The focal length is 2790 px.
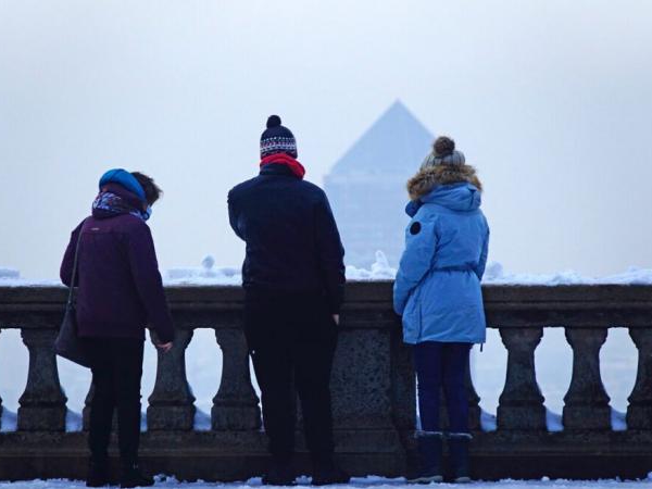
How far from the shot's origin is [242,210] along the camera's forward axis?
14772mm

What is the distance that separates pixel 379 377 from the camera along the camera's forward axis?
1534cm

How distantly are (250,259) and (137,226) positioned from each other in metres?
0.63

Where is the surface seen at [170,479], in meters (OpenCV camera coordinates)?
(-0.86, 1.30, 15.36)

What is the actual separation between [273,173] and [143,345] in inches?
44.8

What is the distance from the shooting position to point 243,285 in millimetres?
14702

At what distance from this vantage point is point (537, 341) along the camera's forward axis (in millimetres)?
15386

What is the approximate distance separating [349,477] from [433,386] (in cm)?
69

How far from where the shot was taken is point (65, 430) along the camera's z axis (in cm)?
1557

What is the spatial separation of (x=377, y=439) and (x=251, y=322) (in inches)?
47.4

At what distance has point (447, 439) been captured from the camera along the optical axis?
50.0ft

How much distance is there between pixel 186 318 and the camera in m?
15.4

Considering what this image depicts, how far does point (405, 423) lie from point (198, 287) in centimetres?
141

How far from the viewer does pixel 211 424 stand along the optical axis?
609 inches

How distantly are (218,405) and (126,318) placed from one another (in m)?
1.18

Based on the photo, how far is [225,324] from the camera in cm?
1538

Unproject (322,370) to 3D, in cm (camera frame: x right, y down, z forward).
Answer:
(-2, 66, 1461)

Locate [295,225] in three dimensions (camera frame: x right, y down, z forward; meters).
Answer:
(-0.16, -0.10, 14.51)
